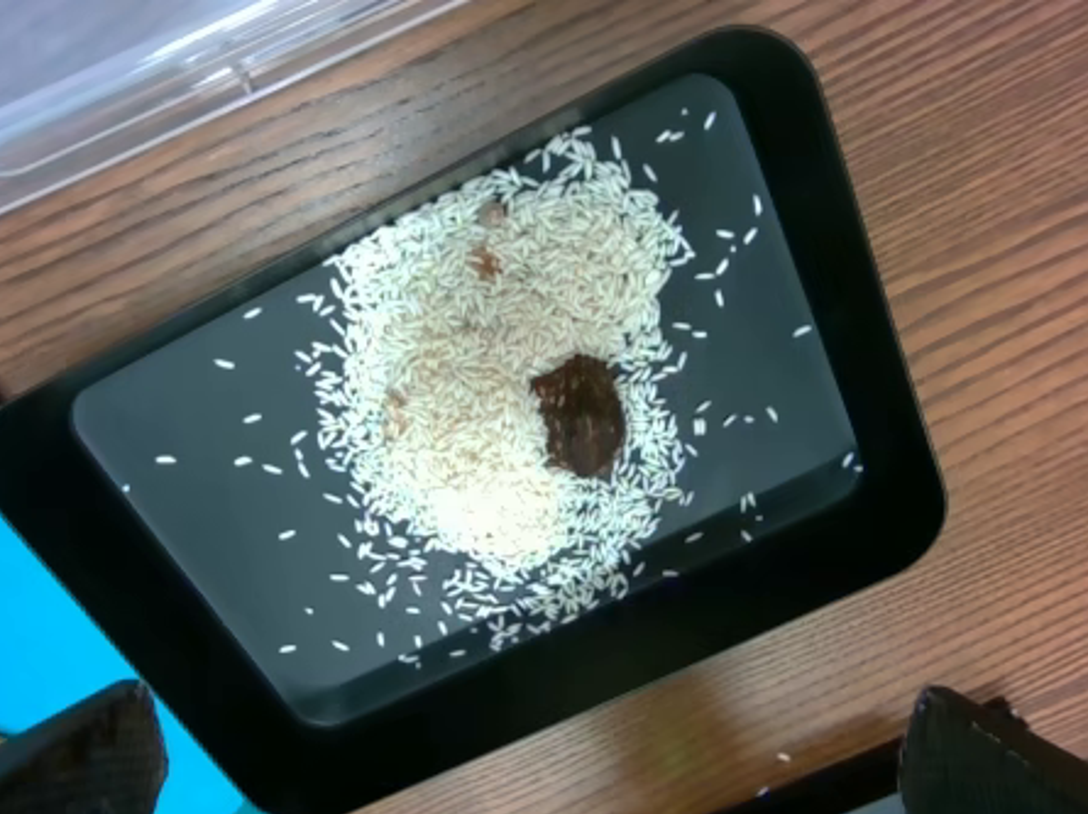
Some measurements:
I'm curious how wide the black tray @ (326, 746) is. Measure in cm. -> 19.1
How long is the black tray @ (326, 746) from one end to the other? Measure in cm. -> 27.3
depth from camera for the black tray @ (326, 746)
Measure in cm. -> 32.4
